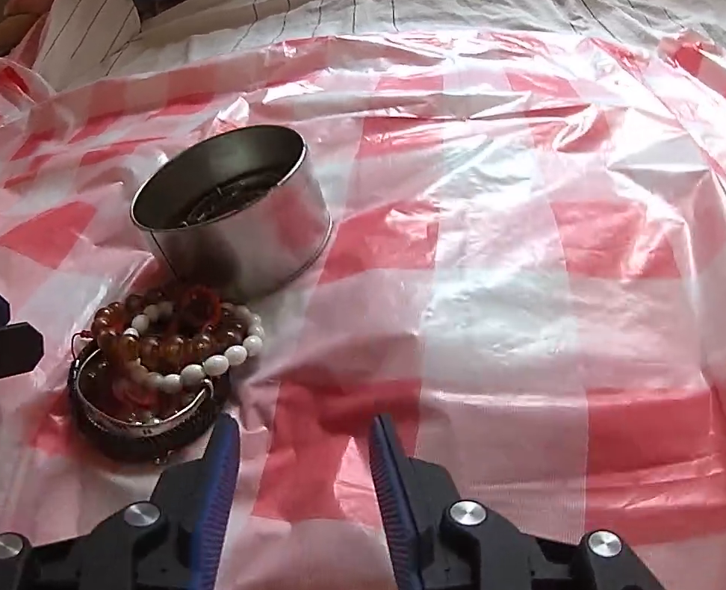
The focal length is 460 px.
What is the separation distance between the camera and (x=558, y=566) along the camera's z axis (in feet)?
0.22

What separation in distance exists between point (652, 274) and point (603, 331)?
4.3 centimetres

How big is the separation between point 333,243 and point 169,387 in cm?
10.7

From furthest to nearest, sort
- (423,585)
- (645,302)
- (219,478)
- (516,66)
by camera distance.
(516,66) > (645,302) > (219,478) > (423,585)

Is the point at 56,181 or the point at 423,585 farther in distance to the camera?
the point at 56,181

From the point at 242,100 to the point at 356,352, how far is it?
0.27 meters

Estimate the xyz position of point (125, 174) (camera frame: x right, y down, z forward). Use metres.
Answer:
(-0.161, -0.086, 0.280)

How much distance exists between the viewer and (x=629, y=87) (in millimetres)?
303

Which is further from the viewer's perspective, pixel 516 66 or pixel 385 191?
pixel 516 66

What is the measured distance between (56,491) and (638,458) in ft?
0.71

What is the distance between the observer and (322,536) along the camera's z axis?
129mm

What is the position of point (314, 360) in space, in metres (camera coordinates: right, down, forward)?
(-0.018, 0.025, 0.175)

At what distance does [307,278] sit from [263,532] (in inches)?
4.66

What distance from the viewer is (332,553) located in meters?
0.12

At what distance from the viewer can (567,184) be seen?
0.740 feet

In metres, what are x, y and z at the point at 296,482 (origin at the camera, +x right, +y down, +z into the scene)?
(-0.021, 0.063, 0.144)

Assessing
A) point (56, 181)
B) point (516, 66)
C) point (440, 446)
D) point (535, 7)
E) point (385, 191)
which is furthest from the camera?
point (535, 7)

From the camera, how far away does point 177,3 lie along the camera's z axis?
2.336 feet

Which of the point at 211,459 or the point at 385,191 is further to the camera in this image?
the point at 385,191

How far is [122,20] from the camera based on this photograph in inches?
24.34

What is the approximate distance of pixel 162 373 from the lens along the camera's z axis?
0.563 feet

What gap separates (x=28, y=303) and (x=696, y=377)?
318 millimetres

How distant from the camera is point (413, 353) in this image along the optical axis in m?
0.16
